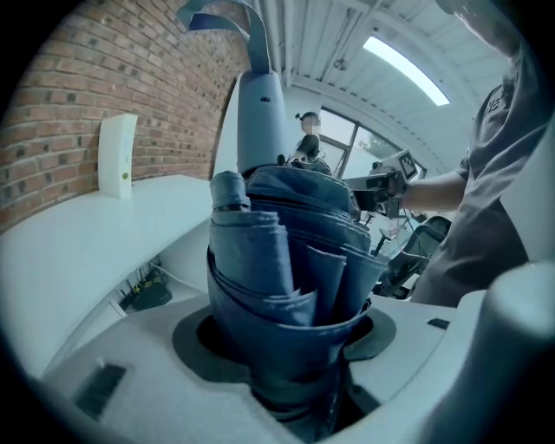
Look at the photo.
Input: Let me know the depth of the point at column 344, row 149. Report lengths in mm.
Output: About 2550 millimetres
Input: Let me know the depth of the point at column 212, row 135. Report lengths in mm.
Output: About 1149 millimetres
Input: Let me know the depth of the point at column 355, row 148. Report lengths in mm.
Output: About 2521 millimetres
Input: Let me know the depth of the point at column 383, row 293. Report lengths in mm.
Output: About 915 millimetres
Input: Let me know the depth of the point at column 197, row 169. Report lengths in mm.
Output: About 1132 millimetres
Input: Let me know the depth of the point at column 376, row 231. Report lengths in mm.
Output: About 2841 millimetres
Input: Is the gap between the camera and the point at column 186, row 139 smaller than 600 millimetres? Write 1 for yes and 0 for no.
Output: 0
